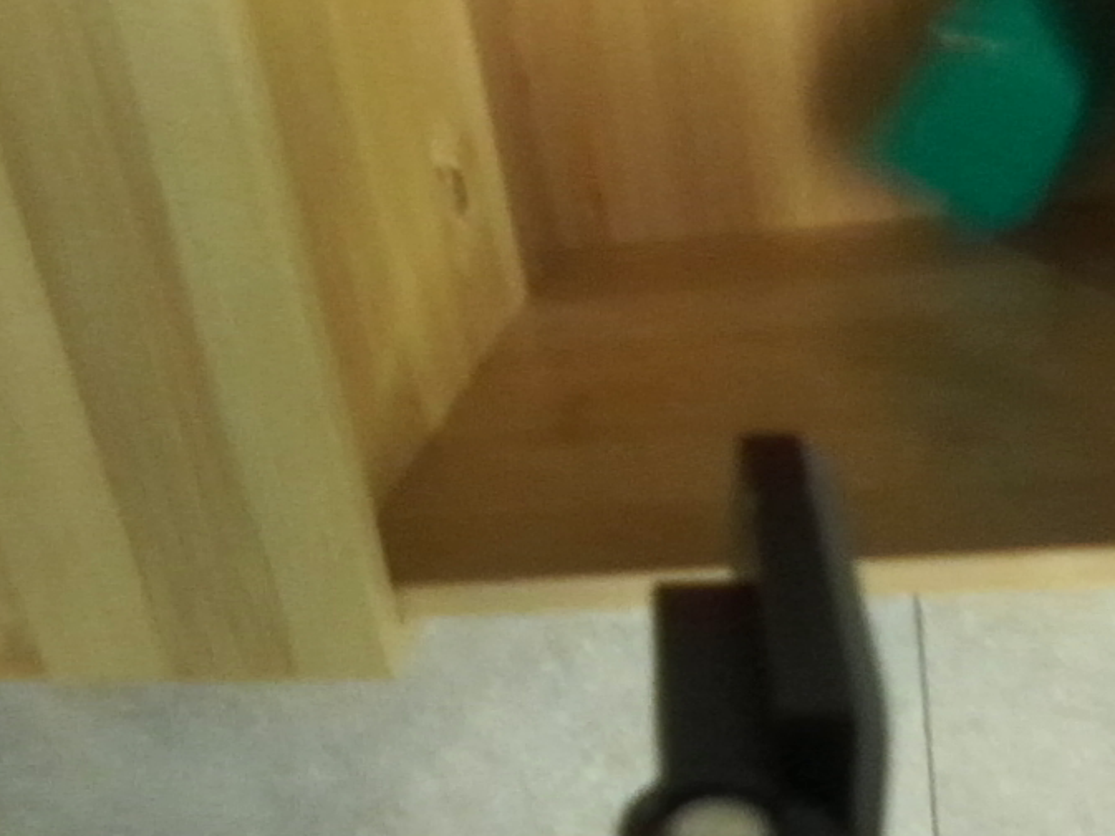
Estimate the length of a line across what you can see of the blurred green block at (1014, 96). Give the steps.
Physical span ≈ 3.3 cm
Opposite edges: (927, 42), (1083, 139)
Span in the image = √((1083 - 927)² + (139 - 42)²) = 184 px
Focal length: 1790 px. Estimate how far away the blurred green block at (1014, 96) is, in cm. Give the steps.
Depth = focal length · physical span / span in the image = 1790 · 3.3 / 184 = 32.1 cm
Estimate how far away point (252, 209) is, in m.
0.231
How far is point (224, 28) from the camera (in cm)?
21.9
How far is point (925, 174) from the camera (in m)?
0.330
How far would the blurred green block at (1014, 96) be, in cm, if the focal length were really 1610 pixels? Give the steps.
Depth = focal length · physical span / span in the image = 1610 · 3.3 / 184 = 28.9 cm
